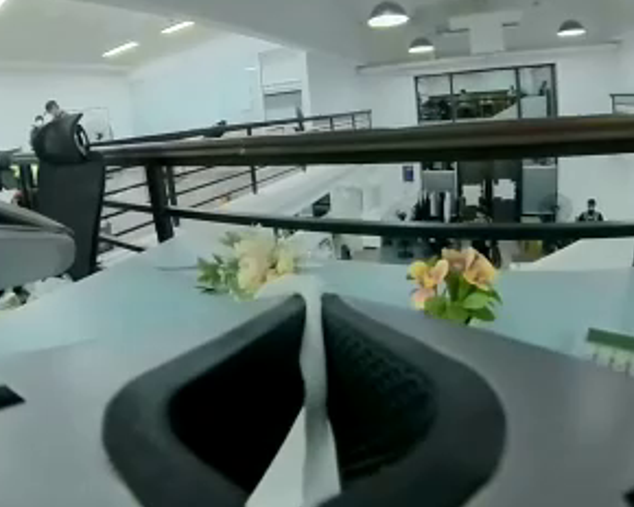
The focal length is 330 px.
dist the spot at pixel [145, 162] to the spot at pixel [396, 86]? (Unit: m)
6.183 metres.
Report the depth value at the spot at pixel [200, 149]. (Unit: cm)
89.1 centimetres.
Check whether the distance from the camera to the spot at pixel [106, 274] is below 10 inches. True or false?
False.
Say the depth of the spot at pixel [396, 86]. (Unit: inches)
233.9 inches.
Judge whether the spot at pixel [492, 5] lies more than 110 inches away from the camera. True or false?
True.
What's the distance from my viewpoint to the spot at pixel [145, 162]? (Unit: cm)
102.8 centimetres.
